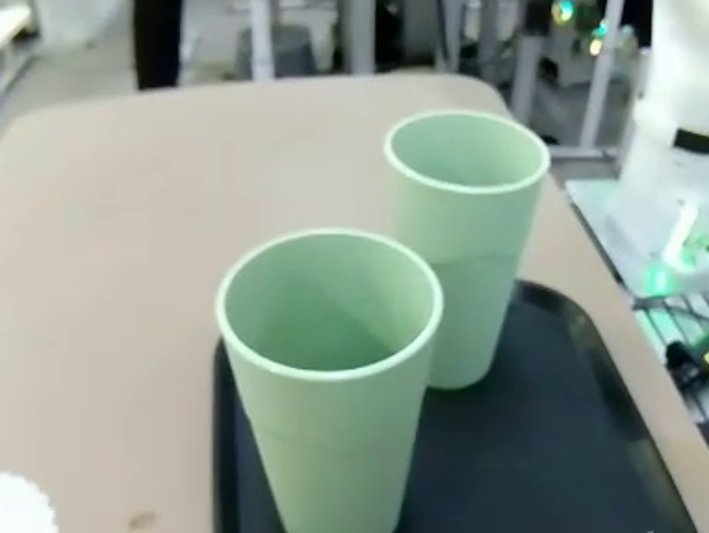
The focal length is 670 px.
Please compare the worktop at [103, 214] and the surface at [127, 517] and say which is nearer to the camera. the surface at [127, 517]
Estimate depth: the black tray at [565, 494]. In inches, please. about 14 inches
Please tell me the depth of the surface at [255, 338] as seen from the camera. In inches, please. about 11 inches
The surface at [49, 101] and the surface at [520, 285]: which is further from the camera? the surface at [49, 101]
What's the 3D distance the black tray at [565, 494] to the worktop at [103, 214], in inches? about 18 inches
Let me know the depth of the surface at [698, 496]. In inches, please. about 14 inches
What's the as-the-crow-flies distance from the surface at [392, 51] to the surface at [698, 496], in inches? about 88 inches
